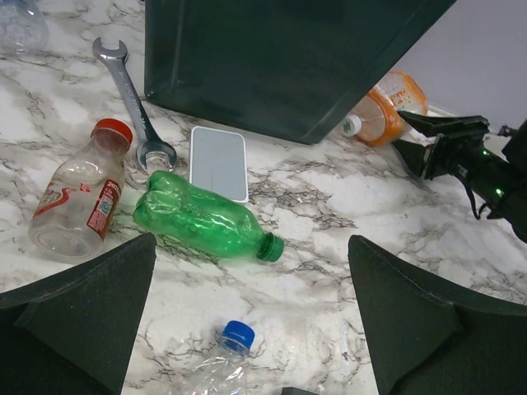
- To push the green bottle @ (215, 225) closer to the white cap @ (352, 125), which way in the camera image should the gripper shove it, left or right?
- right
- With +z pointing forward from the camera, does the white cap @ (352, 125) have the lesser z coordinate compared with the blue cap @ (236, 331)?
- no
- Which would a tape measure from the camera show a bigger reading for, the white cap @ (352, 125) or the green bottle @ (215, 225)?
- the white cap
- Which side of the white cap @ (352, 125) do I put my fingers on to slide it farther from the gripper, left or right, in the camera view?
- left
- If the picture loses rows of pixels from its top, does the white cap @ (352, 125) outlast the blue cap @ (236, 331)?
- no
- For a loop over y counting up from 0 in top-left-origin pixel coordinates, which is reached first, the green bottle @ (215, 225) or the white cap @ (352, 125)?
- the white cap
